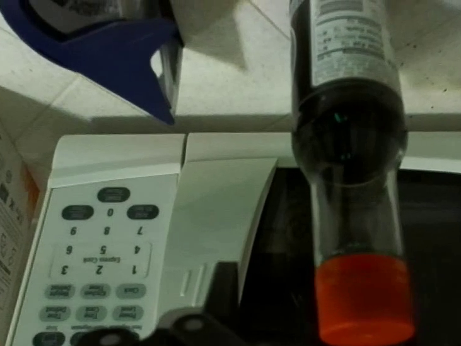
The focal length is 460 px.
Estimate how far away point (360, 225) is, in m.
0.161
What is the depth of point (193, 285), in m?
0.221
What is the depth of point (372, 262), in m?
0.152
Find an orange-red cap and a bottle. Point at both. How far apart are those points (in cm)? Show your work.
Orange-red cap: pixel (363, 297), depth ~ 14.7 cm
Bottle: pixel (349, 134), depth ~ 17.4 cm
Gap across the image ~ 5.7 cm
Depth gap = 17.4 - 14.7 = 2.7 cm
Total distance = sqrt(gap across the image**2 + depth gap**2) = sqrt(5.7**2 + 2.7**2) = 6.3 cm
